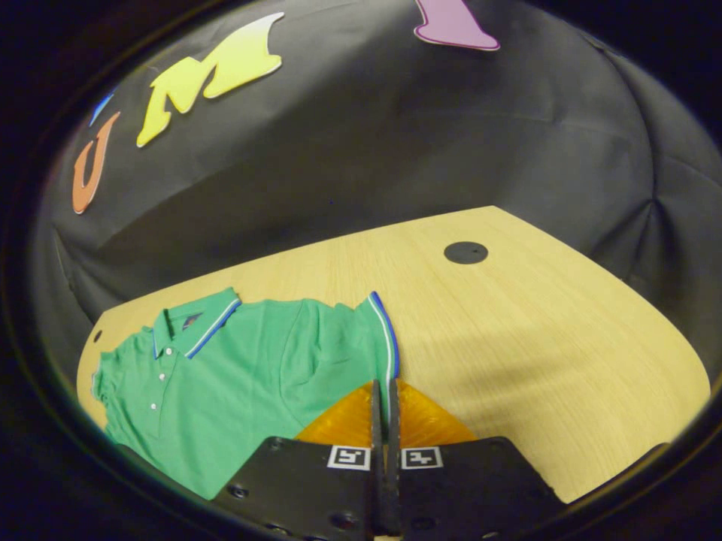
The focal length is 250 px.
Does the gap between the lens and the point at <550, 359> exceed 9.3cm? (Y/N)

Y

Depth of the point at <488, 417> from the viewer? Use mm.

107mm

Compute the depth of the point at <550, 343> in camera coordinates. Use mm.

136mm

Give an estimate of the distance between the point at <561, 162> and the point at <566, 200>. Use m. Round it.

0.09m

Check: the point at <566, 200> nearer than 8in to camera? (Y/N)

N

